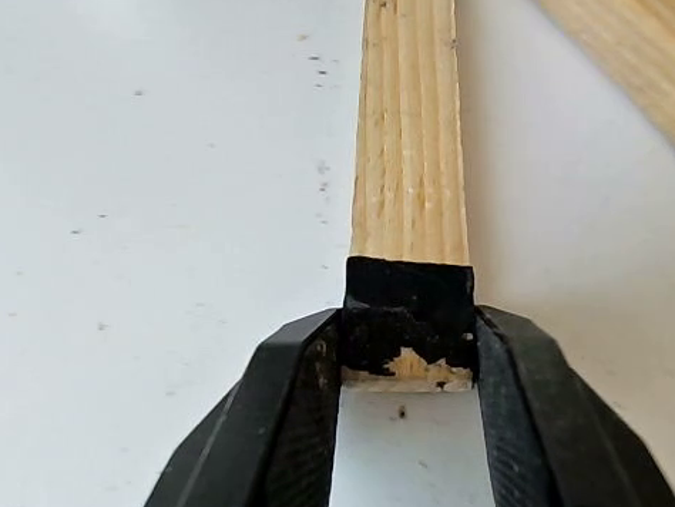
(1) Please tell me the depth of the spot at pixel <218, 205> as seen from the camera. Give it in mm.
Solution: 133 millimetres.
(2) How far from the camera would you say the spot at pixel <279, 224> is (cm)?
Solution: 12.7 centimetres.
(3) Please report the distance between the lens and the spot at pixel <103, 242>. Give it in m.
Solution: 0.133 metres.
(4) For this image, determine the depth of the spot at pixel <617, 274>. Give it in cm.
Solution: 10.6 centimetres.
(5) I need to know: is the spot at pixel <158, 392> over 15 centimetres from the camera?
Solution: No.
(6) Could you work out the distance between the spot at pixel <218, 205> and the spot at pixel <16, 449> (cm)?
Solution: 7.7 centimetres.
